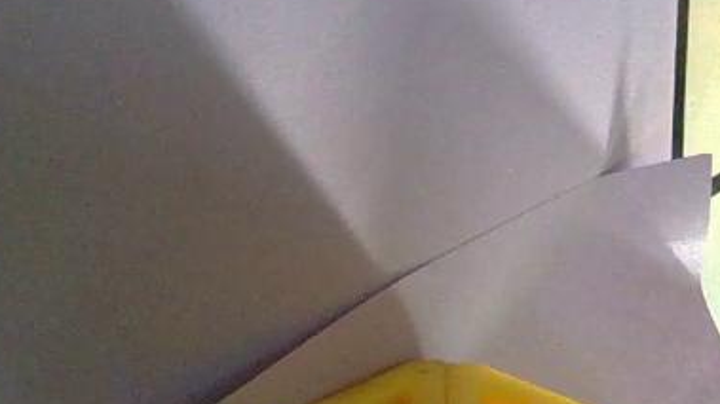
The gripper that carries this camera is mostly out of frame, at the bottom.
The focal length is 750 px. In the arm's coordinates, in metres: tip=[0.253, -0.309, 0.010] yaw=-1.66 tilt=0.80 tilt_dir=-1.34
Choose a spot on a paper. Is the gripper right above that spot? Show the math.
Paper: pixel (578, 298)
Spot straight below the gripper: (427, 395)
Gap right in the picture: about 0.027 m
Gap up in the picture: about 0.006 m
Picture right, in the arm's axes = (cos(yaw), sin(yaw)) = (cos(-1.66), sin(-1.66)) = (-0.089, -0.996)
Picture up, in the arm's axes = (-sin(yaw), cos(yaw)) = (0.996, -0.089)
Move = gap right * picture right + gap up * picture up = 0.027 * (-0.089, -0.996) + 0.006 * (0.996, -0.089) = (0.004, -0.027) m
New position = tip + move = (0.253, -0.309) + (0.004, -0.027) = (0.257, -0.336) m
Length of the move = sqrt(0.004^2 + (-0.027)^2) = 0.027 m
Lined up (within 0.02 m)? 0.027 >= 0.02, so no
